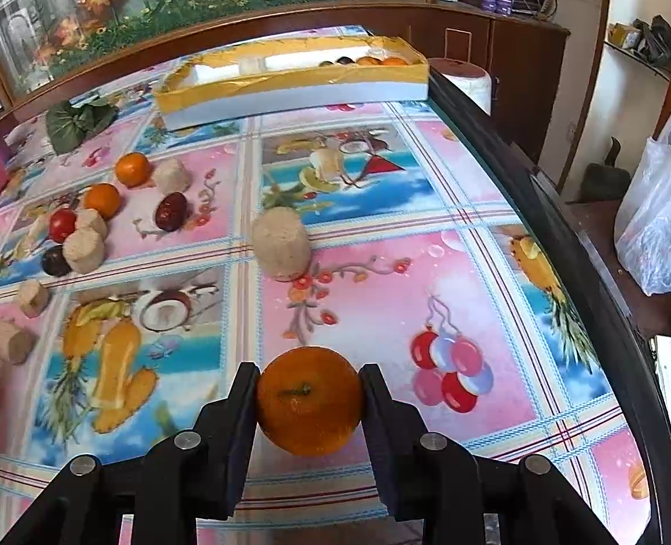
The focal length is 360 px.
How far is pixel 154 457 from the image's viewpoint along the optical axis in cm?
6.2

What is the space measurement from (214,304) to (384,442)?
0.141 metres

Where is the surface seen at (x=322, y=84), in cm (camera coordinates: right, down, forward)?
(-1.0, -18.9, 32.2)

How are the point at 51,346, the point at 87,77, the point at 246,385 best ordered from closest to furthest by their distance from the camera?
the point at 246,385, the point at 51,346, the point at 87,77

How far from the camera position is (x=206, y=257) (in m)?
0.216

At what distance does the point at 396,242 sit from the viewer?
0.703 feet

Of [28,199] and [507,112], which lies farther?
[507,112]

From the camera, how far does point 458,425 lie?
0.459ft

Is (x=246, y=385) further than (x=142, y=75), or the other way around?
(x=142, y=75)

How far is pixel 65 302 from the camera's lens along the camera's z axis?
0.647 ft

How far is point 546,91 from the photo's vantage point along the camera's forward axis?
1.212 m

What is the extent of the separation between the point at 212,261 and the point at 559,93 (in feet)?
5.451

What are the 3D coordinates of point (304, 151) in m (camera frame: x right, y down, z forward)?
(-0.025, -0.102, 0.288)

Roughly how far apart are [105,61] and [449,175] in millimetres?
1396

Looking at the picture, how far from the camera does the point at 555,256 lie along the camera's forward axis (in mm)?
199

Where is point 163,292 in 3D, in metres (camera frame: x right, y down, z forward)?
(-0.105, 0.012, 0.199)

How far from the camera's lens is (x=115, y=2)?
0.850m

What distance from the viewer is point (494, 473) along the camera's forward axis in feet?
0.221

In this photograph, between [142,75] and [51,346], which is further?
[142,75]

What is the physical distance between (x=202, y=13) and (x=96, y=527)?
146.5 centimetres

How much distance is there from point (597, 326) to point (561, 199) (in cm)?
11.7

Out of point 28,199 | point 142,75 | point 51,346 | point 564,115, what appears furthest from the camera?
point 564,115

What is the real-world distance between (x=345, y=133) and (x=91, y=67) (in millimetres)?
1328
